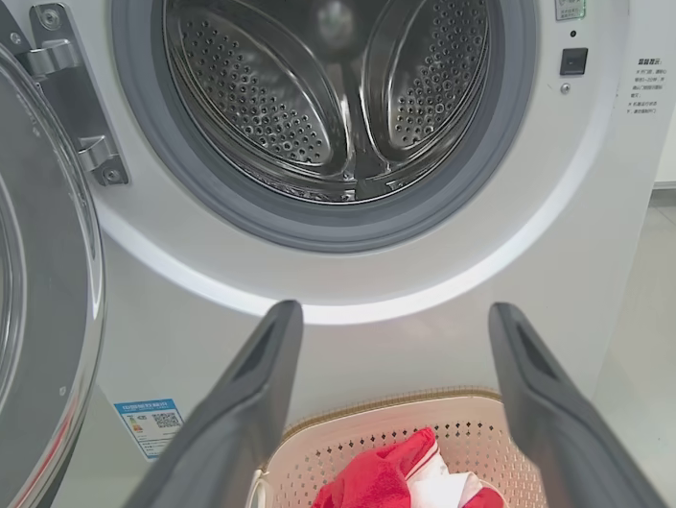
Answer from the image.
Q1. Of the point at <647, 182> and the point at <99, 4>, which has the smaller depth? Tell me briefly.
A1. Going with the point at <99, 4>.

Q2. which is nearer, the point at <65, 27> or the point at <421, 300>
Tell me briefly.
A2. The point at <65, 27>, by the look of it.

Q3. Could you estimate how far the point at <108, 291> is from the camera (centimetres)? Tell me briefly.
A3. It's about 44.2 cm away.

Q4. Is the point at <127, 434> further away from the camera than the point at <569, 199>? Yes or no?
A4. yes

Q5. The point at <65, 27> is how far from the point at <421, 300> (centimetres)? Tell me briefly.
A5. Best guess: 35.7 cm.

